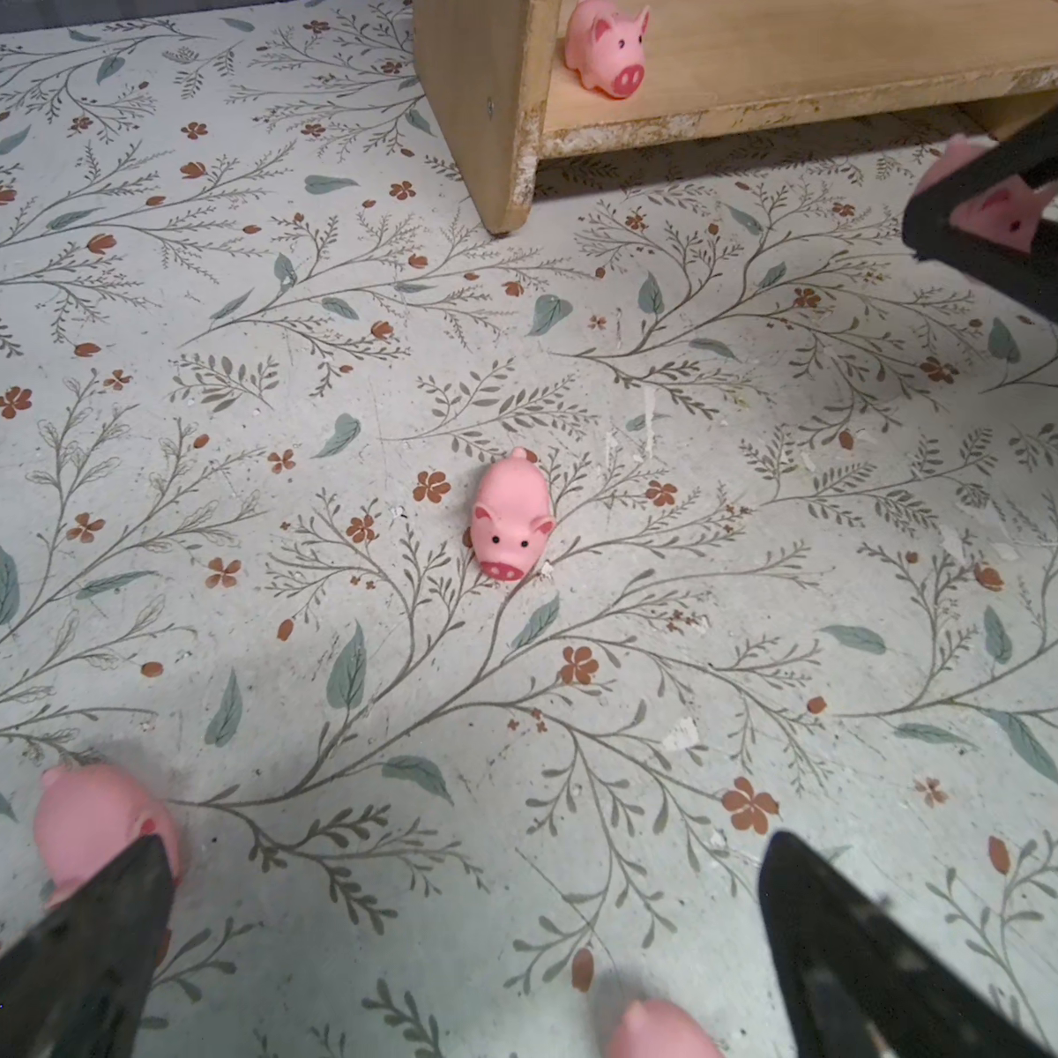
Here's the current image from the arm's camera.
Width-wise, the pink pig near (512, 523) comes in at 1.2 inches.
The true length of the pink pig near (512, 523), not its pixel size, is 2.0 inches.
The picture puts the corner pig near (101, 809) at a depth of 7.0 inches.
